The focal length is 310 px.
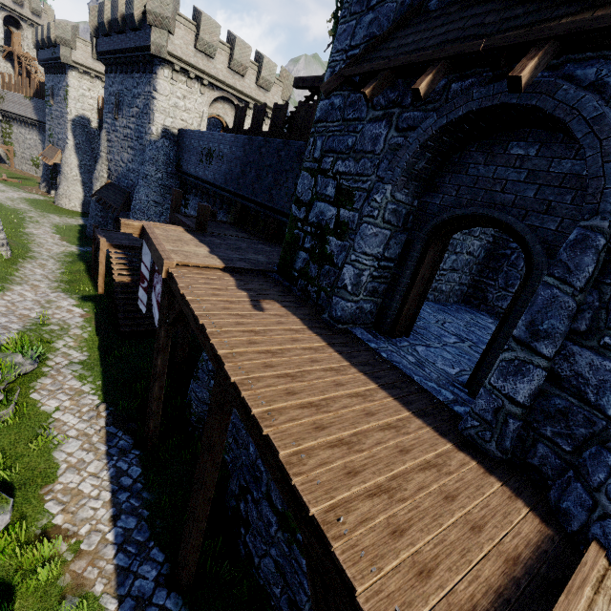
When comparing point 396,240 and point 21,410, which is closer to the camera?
point 396,240

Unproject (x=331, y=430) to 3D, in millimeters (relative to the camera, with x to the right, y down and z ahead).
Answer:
(309, 1464, 3590)

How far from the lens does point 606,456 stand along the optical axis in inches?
125

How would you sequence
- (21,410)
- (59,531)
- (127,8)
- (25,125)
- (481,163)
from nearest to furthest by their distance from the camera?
(481,163)
(59,531)
(21,410)
(127,8)
(25,125)

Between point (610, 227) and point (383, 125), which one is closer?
point (610, 227)

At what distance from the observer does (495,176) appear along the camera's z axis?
16.2 ft

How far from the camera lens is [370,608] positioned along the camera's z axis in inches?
82.0

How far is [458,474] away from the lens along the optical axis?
348 cm

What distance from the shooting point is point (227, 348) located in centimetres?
459

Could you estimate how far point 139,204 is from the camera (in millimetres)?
21312

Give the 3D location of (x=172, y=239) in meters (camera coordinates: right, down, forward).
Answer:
(-3.96, -1.97, 9.08)

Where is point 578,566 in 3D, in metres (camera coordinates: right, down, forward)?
(2.31, 2.22, 2.59)

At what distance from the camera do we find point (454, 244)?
10180 mm

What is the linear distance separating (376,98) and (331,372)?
17.3 ft

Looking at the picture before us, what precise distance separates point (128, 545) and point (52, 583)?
1333 millimetres

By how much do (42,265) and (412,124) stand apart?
23.1 meters

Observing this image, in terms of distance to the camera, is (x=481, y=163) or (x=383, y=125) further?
(x=383, y=125)

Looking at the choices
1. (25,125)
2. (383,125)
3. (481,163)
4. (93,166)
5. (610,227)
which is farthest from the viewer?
(25,125)

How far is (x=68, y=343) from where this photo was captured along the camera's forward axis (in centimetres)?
1276

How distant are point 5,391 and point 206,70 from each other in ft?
71.5

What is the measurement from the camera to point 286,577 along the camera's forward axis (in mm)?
6270

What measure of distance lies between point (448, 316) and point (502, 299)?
10.7 ft

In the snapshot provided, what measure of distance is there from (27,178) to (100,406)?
49.8 m
